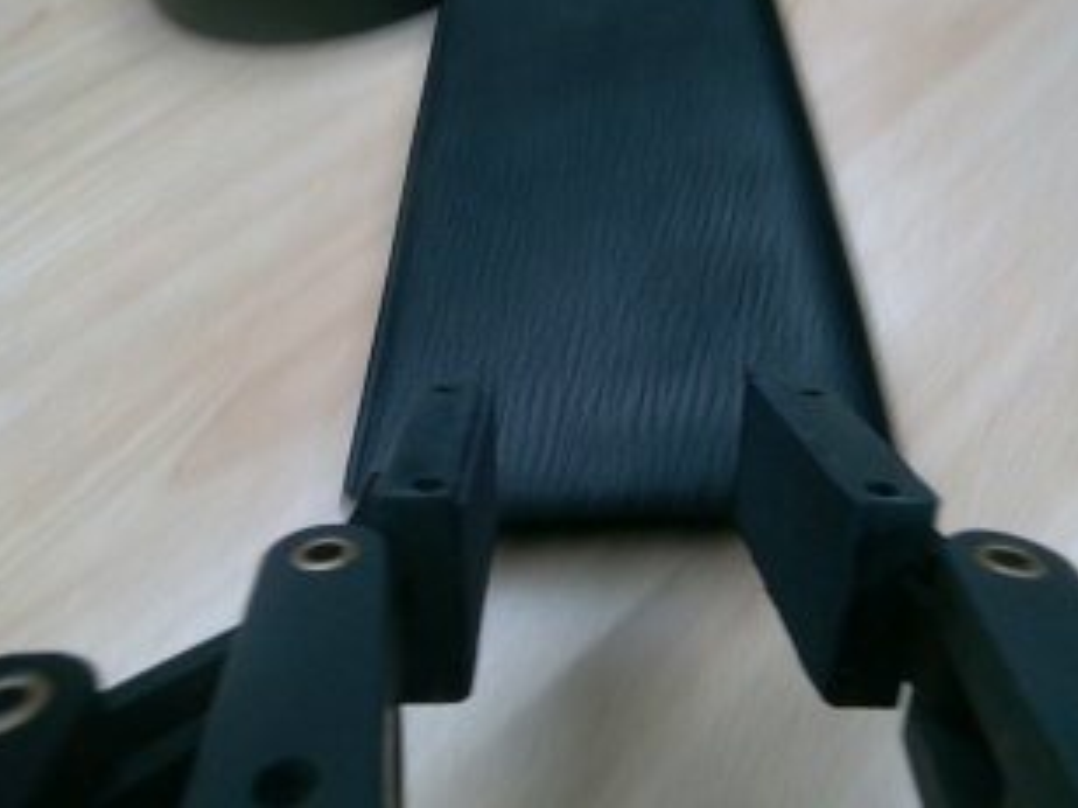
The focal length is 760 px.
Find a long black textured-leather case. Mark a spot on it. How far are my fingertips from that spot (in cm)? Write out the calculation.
Where the fingertips would meet: pixel (615, 432), depth: about 11.2 cm
Long black textured-leather case: pixel (621, 271), depth: about 16.0 cm
Ahead = object depth - fingertip depth = 16.0 - 11.2 = 4.8 cm
Right of the fingertips: about 0.6 cm
Down from the fingertips: about -3.1 cm
Distance = sqrt(ahead^2 + right^2 + down^2) = sqrt(4.8^2 + 0.6^2 + (-3.1)^2) = 5.7 cm
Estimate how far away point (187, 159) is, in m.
0.217
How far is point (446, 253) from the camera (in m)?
0.168
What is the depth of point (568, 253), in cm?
16.4
